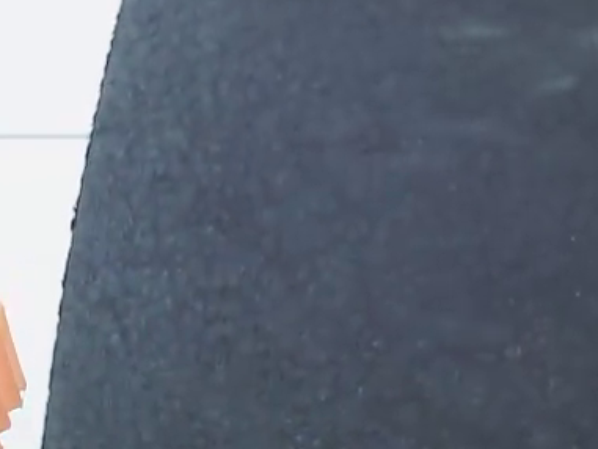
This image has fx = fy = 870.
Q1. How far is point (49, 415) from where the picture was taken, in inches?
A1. 14.2

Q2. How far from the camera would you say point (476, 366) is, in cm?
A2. 34.1

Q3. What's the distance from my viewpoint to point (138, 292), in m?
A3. 0.375

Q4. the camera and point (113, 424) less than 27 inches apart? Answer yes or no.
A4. yes

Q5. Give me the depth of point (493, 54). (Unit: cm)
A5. 38.9

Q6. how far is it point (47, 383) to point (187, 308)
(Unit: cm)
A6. 7.7

